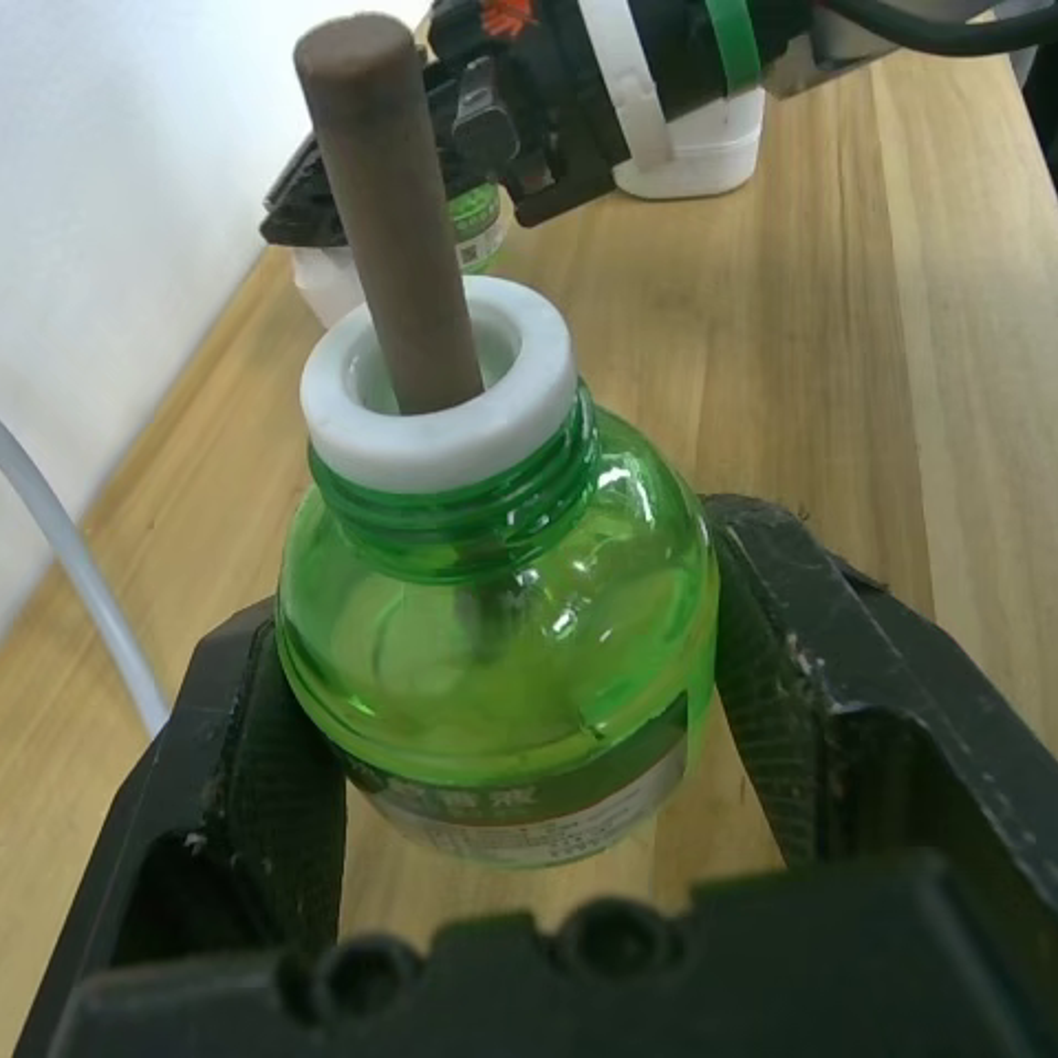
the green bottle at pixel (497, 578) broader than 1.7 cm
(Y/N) Y.
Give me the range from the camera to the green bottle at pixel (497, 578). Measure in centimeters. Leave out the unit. 7.3
